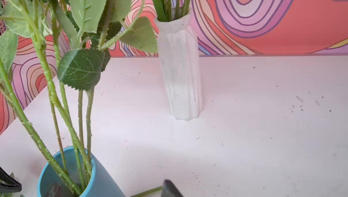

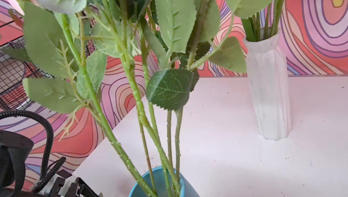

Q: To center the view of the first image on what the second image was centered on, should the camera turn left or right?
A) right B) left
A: B) left
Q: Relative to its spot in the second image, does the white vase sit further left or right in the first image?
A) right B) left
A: B) left
